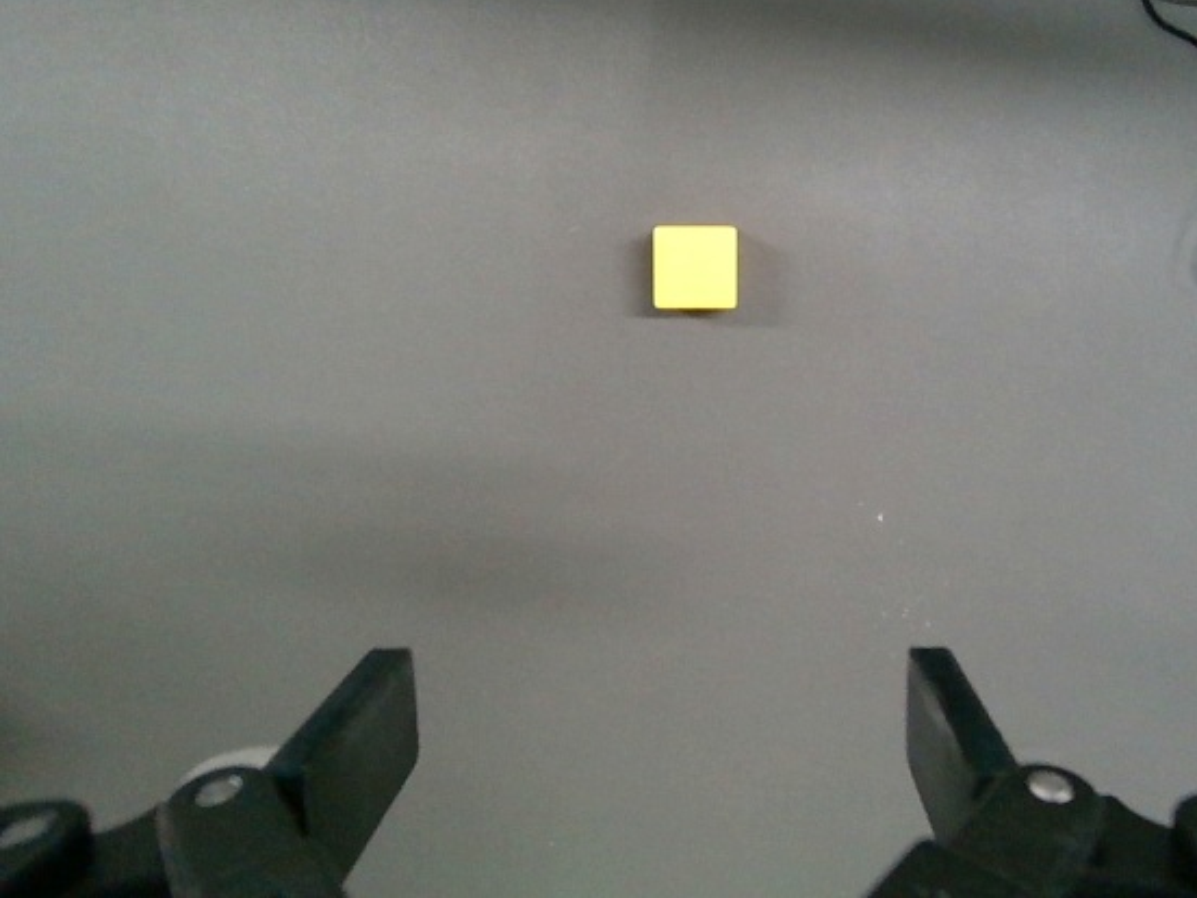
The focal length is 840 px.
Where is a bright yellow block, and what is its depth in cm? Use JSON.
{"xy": [697, 257], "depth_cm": 51.3}
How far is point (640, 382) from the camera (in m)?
0.57
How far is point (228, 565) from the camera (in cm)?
59.6
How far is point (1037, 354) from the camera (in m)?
0.57
